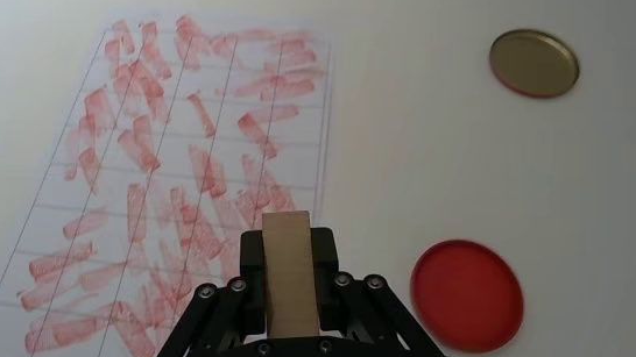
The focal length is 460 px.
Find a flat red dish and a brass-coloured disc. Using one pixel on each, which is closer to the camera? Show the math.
Flat red dish: pixel (468, 293), depth ≈ 27.5 cm
Brass-coloured disc: pixel (532, 62), depth ≈ 35.9 cm
Compare the depths: 27.5 < 35.9
Closer: flat red dish
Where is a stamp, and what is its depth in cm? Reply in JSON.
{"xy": [287, 275], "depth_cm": 15.4}
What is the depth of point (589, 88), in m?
0.349
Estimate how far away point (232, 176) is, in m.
0.326
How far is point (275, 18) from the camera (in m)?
0.399
